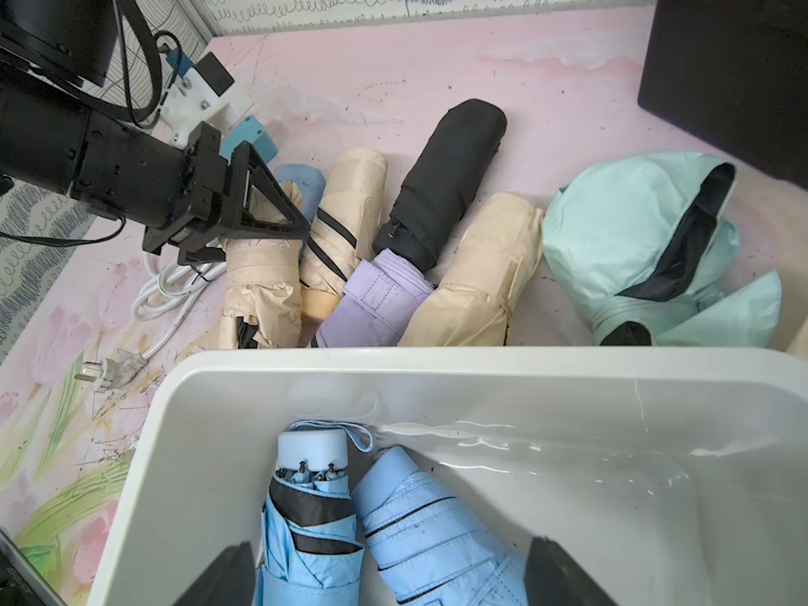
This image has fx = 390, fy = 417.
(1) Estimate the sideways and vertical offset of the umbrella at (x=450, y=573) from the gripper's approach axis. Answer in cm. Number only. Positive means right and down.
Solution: [3.7, 12.6]
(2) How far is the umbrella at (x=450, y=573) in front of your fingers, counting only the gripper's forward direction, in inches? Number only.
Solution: 3.3
